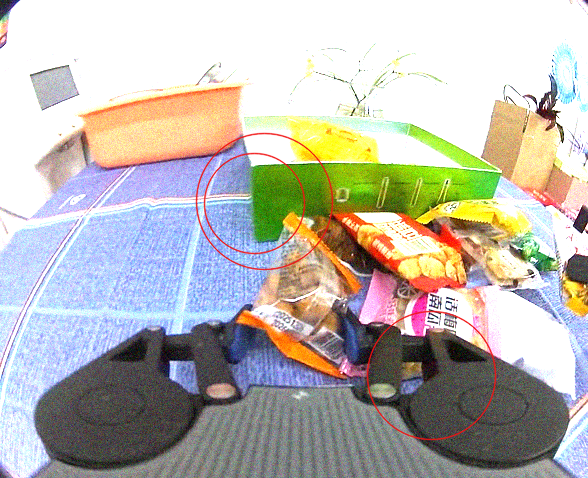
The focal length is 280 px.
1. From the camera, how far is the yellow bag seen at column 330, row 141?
226 mm
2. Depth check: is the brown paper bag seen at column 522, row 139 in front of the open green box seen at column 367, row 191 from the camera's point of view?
no
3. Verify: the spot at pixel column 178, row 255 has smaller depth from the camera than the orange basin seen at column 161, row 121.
yes
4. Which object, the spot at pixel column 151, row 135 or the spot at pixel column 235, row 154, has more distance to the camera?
the spot at pixel column 235, row 154
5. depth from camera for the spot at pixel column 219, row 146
386 mm
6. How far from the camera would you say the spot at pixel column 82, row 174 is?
356 mm
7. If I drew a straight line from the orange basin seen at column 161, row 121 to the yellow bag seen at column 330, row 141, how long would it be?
259 mm
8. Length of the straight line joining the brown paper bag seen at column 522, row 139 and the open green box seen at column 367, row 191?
691 mm
